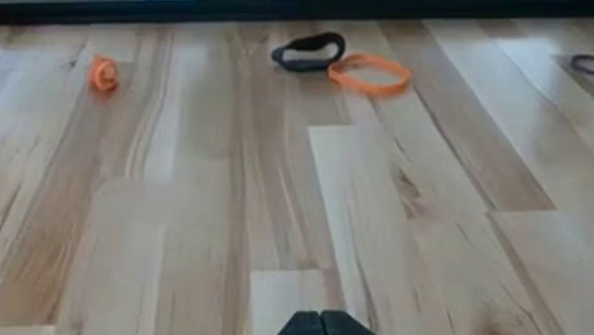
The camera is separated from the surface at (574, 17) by 61 centimetres.
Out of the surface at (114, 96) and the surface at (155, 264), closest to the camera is the surface at (155, 264).
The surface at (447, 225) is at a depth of 33 centimetres.
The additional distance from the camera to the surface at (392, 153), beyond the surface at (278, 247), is 8 centimetres.
